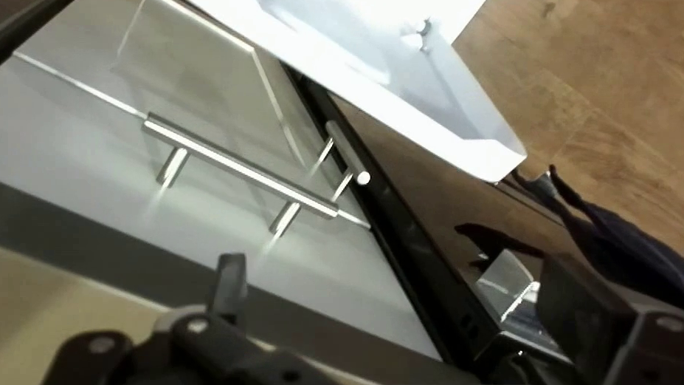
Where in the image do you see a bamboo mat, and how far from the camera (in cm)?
I can't answer that: there isn't a bamboo mat in the photo.

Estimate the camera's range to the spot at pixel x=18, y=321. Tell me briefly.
The depth is 18 cm.

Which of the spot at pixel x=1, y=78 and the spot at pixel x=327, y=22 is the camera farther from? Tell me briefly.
The spot at pixel x=327, y=22 is deeper.

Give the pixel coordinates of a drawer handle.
x=240, y=165

